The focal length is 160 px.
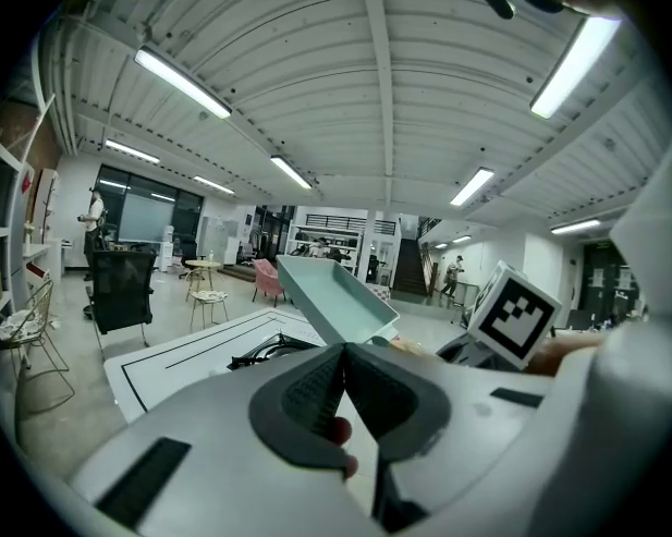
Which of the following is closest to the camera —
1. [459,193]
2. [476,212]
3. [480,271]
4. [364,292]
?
[364,292]

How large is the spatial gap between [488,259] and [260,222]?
270.09 inches

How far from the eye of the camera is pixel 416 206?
3749 millimetres

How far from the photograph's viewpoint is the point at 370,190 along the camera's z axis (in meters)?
3.544

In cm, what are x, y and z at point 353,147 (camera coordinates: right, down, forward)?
(26.2, -186.5, 217.9)

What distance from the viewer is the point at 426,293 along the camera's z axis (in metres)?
4.155

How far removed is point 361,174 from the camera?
282.7 centimetres

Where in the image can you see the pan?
[328, 298]

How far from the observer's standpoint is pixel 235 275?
464.2 cm

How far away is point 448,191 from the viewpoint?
2.733 m

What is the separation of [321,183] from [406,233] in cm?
265.7

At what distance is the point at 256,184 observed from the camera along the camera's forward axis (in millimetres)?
4006

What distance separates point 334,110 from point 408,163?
4.789 feet

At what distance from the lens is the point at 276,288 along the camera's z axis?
118.50 inches

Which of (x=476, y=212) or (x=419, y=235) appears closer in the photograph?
(x=476, y=212)

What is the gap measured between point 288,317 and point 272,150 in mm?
2795

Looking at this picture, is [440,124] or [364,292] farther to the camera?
[440,124]

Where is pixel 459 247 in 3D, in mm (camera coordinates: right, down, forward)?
(3962, -651, 4540)
